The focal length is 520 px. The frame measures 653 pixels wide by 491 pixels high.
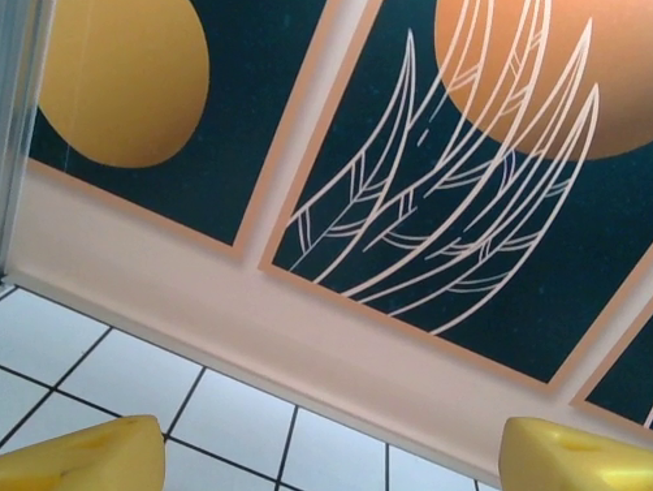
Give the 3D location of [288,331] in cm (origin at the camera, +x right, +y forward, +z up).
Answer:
(-4.0, 53.2, -8.9)

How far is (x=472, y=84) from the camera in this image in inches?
16.93

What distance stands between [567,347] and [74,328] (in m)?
0.477

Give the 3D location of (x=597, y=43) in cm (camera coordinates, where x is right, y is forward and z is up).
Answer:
(21.6, 40.9, 16.0)

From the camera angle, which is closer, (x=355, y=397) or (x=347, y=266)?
(x=347, y=266)

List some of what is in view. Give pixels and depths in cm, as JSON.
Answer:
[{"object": "white tiled floor", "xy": [236, 427], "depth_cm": 45.5}]

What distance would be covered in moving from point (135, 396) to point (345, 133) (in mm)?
293

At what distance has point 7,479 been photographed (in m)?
0.070

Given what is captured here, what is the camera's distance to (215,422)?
45.2 cm

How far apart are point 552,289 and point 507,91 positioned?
19.0 centimetres

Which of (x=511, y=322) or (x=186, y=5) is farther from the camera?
(x=511, y=322)

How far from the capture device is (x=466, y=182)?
46.0 centimetres

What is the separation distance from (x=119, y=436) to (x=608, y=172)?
1.526 ft

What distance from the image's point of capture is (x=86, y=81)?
1.522 feet

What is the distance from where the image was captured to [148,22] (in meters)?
0.440

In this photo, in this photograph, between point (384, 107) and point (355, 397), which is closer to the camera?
point (384, 107)

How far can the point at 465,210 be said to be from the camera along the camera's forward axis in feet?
1.537

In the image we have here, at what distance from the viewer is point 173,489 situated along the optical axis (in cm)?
37.9
